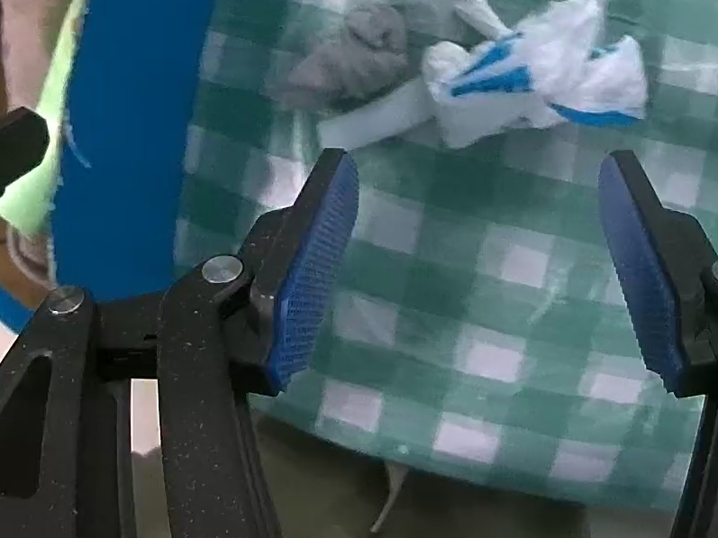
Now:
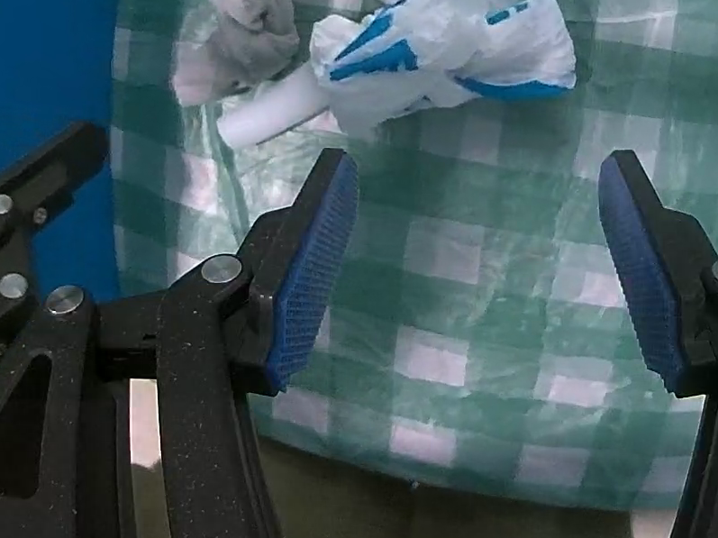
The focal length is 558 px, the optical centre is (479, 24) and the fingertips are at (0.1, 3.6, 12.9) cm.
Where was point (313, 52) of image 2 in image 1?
[427, 71]
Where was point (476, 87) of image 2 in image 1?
[565, 113]
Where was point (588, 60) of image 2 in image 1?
[653, 99]
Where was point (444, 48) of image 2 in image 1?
[555, 75]
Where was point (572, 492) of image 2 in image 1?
[600, 488]
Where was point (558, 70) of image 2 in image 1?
[633, 104]
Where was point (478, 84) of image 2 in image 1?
[568, 110]
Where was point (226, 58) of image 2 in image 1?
[341, 69]
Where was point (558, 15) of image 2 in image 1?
[638, 59]
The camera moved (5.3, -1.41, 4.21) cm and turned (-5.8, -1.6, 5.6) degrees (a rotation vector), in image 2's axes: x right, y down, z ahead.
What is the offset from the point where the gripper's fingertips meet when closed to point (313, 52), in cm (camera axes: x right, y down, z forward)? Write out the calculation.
Same point in image 1: (427, 71)
Lens distortion: small
With the camera's turn undone = (427, 71) rotated by (5.8, 1.6, -5.6) degrees = (445, 19)
Shift in x = 445 - 313 = 132 px
Pixels from centre = 445 - 479 = -34 px
Depth = (focal length * move right - pixels from centre * move ahead) / shift = (558 * 5.3 - (-34) * 4.21) / 132 = (2957.4 - (-143.14)) / 132 = 3100.54 / 132 = 23.5 cm
Right of the camera: about -7.2 cm
Down from the camera: about 1.2 cm
Offset = (right, down, depth) - fingertips = (-7.2, 1.2, 23.5) - (0.1, 3.6, 12.9) = (-7.3, -2.4, 10.6) cm
If I closed now, would that point be between the fingertips? no
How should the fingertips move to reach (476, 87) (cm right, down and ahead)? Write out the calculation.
Same point in image 1: (565, 113)
Lens distortion: small
With the camera's turn undone = (565, 113) rotated by (5.8, 1.6, -5.6) degrees = (586, 47)
Shift in x = 586 - 476 = 110 px
Pixels from centre = 586 - 479 = 107 px
Depth = (focal length * move right - pixels from centre * move ahead) / shift = (558 * 5.3 - 107 * 4.21) / 110 = (2957.4 - 450.47) / 110 = 2506.93 / 110 = 22.8 cm
Right of the camera = (x - centre x) * depth / focal length = (476 - 479) * 22.8 / 558 = -0.1 cm
Down from the camera = (y - centre y) * depth / focal length = (87 - 24) * 22.8 / 558 = 2.6 cm
Offset = (right, down, depth) - fingertips = (-0.1, 2.6, 22.8) - (0.1, 3.6, 12.9) = (-0.2, -1.0, 9.9) cm
If I closed now, would that point be between the fingertips? no
